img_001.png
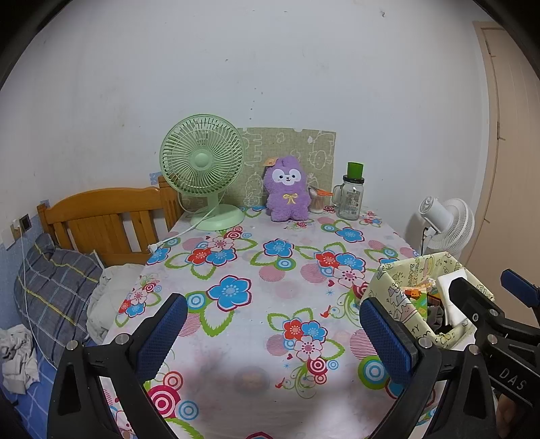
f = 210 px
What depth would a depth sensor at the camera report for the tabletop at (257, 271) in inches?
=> 17.1
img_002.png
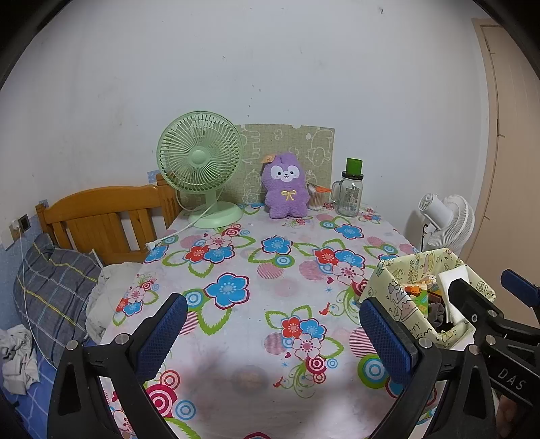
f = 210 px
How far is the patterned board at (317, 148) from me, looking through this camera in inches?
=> 27.0
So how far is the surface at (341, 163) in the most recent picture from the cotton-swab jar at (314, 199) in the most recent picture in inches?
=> 7.5
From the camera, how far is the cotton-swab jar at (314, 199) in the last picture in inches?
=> 27.2
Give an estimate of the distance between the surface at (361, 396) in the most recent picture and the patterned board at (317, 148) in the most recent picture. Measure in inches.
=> 28.4
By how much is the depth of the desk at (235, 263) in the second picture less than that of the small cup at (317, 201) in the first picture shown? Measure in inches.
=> 9.8
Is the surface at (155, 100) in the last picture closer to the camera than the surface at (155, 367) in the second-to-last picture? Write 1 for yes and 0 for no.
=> 0
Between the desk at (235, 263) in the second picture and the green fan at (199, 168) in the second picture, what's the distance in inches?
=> 9.6
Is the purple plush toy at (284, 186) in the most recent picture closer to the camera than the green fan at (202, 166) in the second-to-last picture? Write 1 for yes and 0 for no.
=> 0
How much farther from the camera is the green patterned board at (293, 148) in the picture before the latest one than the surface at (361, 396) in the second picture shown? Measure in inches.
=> 19.5
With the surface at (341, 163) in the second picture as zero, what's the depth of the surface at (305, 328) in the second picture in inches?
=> -16.5
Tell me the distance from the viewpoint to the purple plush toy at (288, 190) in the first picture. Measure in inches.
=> 24.7
